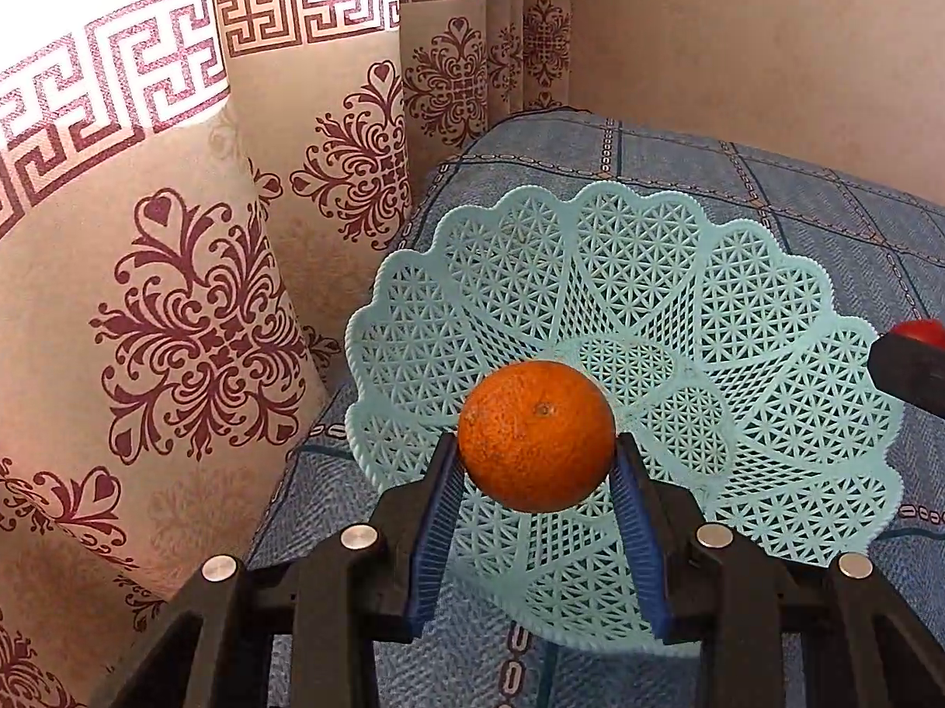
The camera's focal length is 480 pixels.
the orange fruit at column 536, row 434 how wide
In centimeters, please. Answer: 3.6 centimeters.
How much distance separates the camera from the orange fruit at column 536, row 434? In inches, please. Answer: 4.0 inches.
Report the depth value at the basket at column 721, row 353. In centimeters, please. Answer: 22.5 centimeters.
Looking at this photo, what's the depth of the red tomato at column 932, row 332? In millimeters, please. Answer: 113 millimeters.
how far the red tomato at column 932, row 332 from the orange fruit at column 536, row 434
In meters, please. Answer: 0.130 meters.
